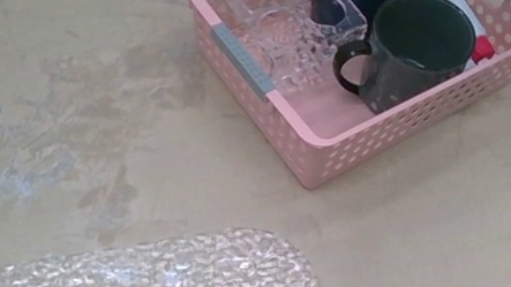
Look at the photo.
Find the true width of the dark mug at [418, 46]. I need it in centimetres.
8.4 centimeters
Figure out the length of the dark mug at [418, 46]. I need it in centimetres.
12.6 centimeters
